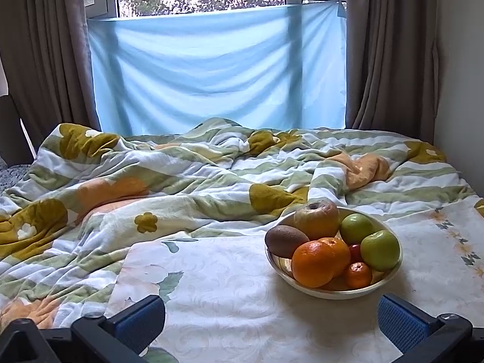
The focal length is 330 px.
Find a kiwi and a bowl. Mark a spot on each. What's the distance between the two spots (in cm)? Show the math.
Kiwi: at (282, 239), depth ≈ 42.6 cm
Bowl: at (277, 261), depth ≈ 46.2 cm
Offset across the image ≈ 3.3 cm
Depth offset = 46.2 − 42.6 = 3.6 cm
Total distance = √(offset across the image² + depth offset²) = √(3.3² + 3.6²) = 4.9 cm
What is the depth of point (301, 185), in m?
1.01
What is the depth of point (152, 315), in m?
0.13
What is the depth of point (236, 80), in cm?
150.8
